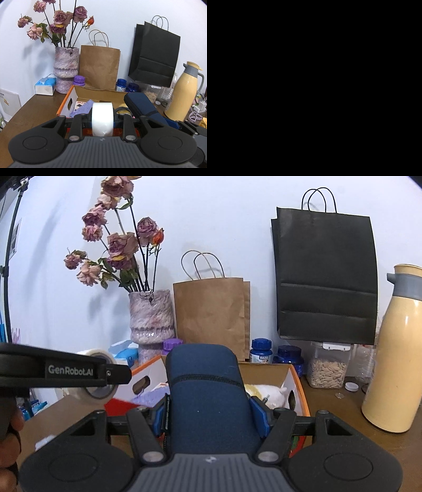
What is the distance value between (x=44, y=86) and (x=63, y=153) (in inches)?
18.04

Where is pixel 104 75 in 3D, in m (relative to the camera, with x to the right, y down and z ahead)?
(0.007, -0.053, 0.489)

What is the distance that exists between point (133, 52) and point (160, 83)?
225mm

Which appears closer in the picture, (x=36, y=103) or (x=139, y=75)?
(x=36, y=103)

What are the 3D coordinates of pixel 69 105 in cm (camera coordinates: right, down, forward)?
(-12.3, 7.1, 33.5)

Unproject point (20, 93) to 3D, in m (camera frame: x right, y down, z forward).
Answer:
(-0.696, 0.061, 0.591)

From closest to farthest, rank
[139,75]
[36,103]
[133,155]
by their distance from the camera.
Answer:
[133,155], [36,103], [139,75]

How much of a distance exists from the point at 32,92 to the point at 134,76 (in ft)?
2.345

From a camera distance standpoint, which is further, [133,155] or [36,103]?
[36,103]

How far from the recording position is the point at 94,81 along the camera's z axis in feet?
1.648

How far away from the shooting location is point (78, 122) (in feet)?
0.267

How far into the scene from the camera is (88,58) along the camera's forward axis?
47.5 centimetres

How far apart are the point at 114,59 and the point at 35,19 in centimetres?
59.2

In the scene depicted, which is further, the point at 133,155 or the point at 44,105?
the point at 44,105

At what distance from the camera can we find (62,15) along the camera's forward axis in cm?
25.5

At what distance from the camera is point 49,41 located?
478 mm

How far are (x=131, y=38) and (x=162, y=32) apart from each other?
194 mm

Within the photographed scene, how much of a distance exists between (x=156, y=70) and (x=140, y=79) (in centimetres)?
10.6

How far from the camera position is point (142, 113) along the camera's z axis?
15.9 centimetres

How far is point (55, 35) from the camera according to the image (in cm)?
37.0

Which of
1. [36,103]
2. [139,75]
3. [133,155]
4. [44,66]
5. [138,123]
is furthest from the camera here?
[44,66]

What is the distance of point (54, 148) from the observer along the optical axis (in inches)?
1.73

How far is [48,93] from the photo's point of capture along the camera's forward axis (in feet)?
1.414
